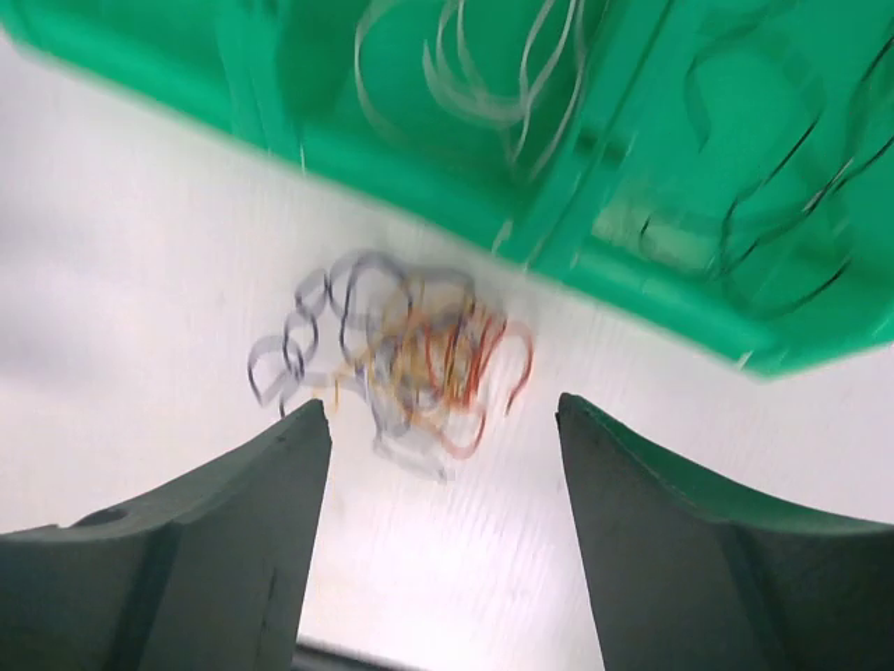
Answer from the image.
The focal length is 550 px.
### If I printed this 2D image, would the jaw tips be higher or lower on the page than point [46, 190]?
The jaw tips are lower in the 2D image.

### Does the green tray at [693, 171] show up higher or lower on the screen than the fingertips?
The green tray at [693, 171] is higher in the image.

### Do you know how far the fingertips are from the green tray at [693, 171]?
The fingertips are 17.4 centimeters from the green tray at [693, 171].

